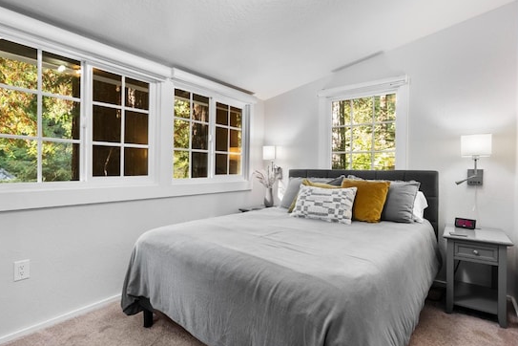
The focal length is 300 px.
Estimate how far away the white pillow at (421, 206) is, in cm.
269.7
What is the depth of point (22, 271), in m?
2.041
